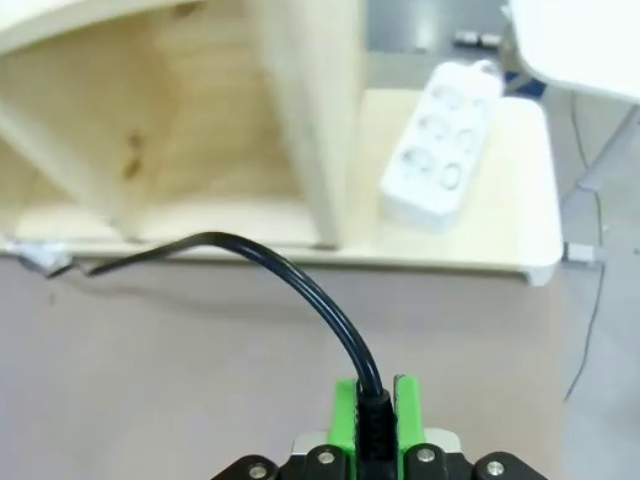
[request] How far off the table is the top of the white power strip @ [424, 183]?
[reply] 3.7 inches
